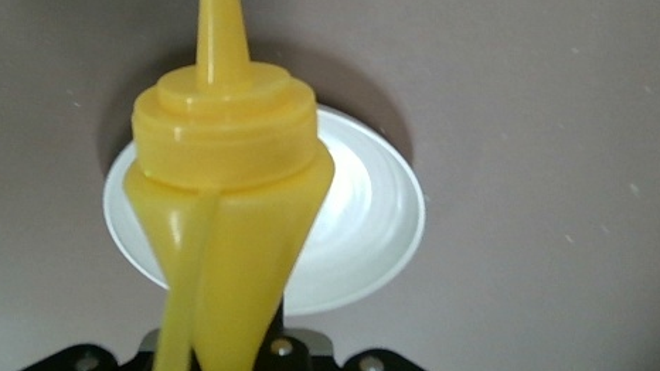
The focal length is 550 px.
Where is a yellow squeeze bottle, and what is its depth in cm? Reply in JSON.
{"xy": [232, 155], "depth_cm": 10.6}
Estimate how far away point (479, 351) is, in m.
0.51
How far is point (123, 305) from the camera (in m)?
0.46
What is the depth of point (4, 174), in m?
0.36
